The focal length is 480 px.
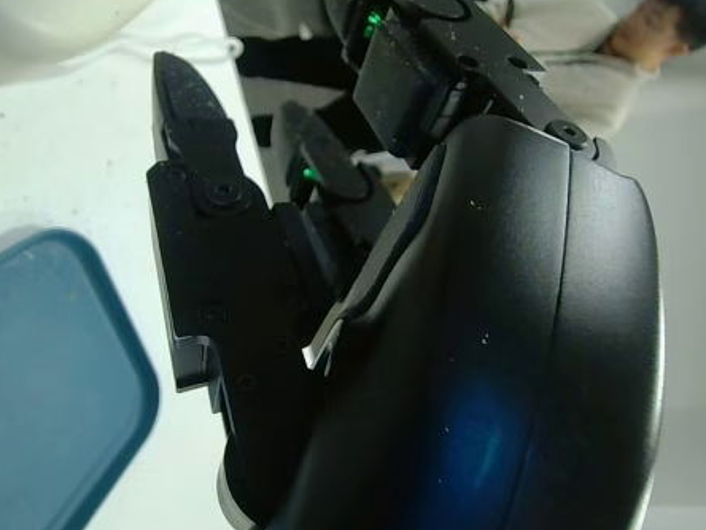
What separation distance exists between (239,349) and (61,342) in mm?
254

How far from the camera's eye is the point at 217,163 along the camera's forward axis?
0.095m

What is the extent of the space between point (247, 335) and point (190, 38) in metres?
0.444

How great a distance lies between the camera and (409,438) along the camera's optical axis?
0.058m

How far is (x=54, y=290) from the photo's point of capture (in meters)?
0.275

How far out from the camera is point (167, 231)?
85 millimetres

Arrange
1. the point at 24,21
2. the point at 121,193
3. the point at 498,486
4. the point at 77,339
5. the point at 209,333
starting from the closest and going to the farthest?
1. the point at 498,486
2. the point at 209,333
3. the point at 24,21
4. the point at 77,339
5. the point at 121,193

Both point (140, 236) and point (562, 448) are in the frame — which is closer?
point (562, 448)

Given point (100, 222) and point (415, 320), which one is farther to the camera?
point (100, 222)

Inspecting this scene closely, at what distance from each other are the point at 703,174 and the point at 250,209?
379.2 centimetres

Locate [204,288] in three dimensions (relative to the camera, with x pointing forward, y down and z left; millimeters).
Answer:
(81, 4, 26)

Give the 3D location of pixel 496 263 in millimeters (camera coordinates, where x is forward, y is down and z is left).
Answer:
(67, 0, -19)

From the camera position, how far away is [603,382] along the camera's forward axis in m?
0.064

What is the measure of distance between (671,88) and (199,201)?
3.737m

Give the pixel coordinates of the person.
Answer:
(614, 29)

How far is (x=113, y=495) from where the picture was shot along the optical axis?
11.93 inches

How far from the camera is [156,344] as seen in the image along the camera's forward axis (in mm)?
358

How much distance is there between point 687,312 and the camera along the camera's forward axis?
332.5cm
